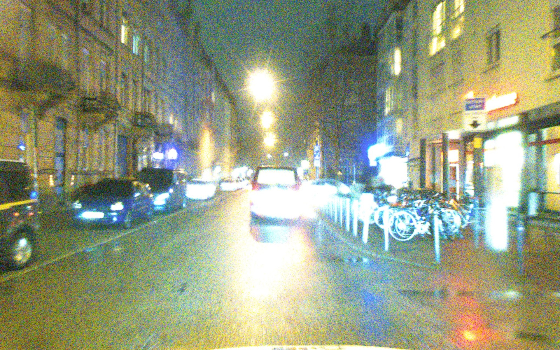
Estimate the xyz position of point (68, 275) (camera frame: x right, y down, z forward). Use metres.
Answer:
(-3.52, 1.60, 7.68)

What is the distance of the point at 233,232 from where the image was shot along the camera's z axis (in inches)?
528

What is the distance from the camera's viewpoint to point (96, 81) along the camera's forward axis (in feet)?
78.3

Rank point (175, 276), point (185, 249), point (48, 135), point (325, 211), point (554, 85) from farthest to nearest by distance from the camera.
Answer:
point (325, 211), point (48, 135), point (554, 85), point (185, 249), point (175, 276)

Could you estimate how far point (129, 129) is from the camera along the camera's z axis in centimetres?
2903

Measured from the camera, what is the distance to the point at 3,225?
7.42 meters

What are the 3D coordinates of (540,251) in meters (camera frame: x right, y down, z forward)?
(5.17, 1.52, 9.51)

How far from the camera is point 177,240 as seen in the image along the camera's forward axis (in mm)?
11556

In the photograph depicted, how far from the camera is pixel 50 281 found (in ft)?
24.1

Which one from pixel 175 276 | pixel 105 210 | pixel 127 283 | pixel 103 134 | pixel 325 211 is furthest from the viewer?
pixel 103 134

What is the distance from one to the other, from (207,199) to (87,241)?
20148mm

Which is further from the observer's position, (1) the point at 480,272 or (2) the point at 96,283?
(1) the point at 480,272

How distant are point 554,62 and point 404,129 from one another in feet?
88.5

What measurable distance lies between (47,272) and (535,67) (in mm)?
12966

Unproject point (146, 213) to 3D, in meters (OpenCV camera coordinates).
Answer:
(-4.85, 1.38, 16.56)

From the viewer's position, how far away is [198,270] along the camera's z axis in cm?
807

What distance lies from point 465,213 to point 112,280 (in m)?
9.01

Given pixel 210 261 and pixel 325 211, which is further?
pixel 325 211

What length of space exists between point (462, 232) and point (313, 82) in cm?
2096

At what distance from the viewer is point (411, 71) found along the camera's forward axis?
3434 centimetres

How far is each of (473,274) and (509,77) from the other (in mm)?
8992

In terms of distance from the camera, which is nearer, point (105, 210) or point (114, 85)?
point (105, 210)

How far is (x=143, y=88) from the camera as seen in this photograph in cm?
3226
